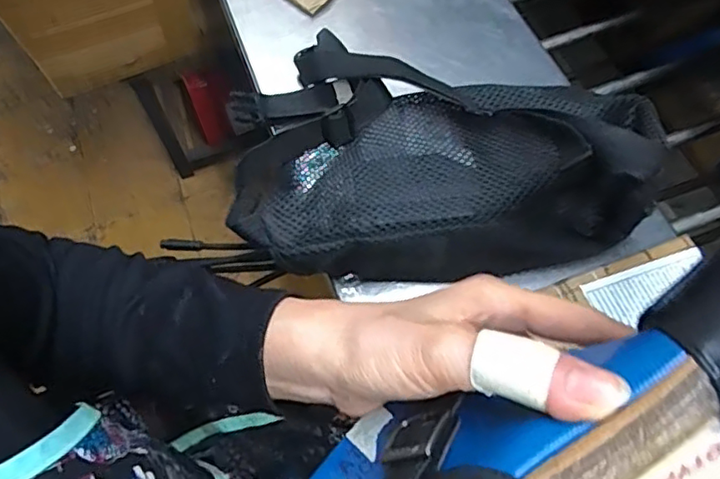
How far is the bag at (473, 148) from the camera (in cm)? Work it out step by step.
Endpoints: (230, 112), (655, 203)
True size ≈ 29.6 cm
Apparent size = √((655 − 230)² + (203 − 112)²) = 435 px
Focal length ≈ 590 px
Depth = focal length × true size / apparent size = 590 × 29.6 / 435 = 40.1 cm
